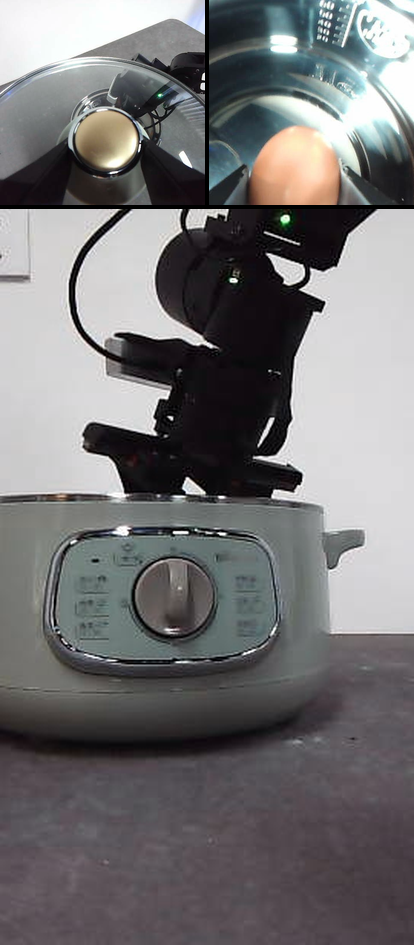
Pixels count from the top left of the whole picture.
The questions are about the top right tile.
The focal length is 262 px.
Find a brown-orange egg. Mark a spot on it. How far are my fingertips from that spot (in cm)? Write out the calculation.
Where the fingertips would meet: pixel (296, 170), depth ≈ 13.4 cm
Brown-orange egg: pixel (290, 203), depth ≈ 10.4 cm
Ahead = object depth − fingertip depth = 10.4 − 13.4 = -3.0 cm
Right of the fingertips ≈ -0.2 cm
Down from the fingertips ≈ 0.7 cm
Total distance = √(ahead² + right² + down²) = √((-3.0)² + (-0.2)² + 0.7²) = 3.1 cm
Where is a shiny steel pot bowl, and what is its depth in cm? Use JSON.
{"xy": [379, 69], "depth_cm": 13.8}
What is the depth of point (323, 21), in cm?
13.0
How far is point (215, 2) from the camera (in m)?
0.121
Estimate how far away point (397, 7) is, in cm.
10.3
